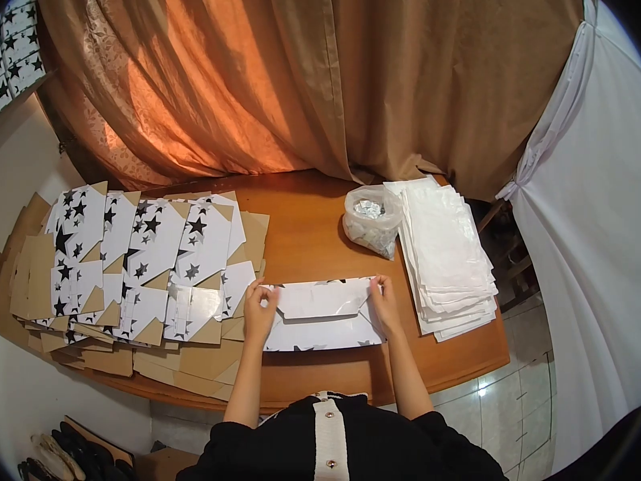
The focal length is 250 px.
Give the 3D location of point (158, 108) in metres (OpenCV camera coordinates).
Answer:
(-0.488, -0.403, 0.553)

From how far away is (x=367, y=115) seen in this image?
0.648 metres

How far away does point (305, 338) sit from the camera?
47.8 centimetres

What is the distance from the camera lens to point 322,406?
0.312m

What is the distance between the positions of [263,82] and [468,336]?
855 mm

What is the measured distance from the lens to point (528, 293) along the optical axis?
43.40 inches

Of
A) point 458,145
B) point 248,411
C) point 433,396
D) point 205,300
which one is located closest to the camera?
point 248,411

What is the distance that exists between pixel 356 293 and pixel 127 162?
920 mm

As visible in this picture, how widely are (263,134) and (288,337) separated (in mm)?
592

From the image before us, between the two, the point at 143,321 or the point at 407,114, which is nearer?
the point at 143,321

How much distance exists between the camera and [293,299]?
49.3 centimetres

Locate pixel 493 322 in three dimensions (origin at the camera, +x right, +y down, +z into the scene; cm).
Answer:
(51.5, 24.3, 56.7)

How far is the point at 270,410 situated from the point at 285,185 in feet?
2.292

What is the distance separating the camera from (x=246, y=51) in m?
0.424

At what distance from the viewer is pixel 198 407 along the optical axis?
464 millimetres

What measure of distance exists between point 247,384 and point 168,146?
2.246ft

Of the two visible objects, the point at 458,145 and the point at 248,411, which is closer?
the point at 248,411

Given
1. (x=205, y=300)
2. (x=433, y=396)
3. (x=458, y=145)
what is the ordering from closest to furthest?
(x=205, y=300), (x=458, y=145), (x=433, y=396)

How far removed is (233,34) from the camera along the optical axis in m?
0.376

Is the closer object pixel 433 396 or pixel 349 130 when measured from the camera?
pixel 349 130

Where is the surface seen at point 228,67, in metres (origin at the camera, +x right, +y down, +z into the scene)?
(-0.216, -0.419, 0.457)

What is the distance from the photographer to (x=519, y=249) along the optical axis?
1.143 meters

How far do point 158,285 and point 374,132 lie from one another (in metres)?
0.728
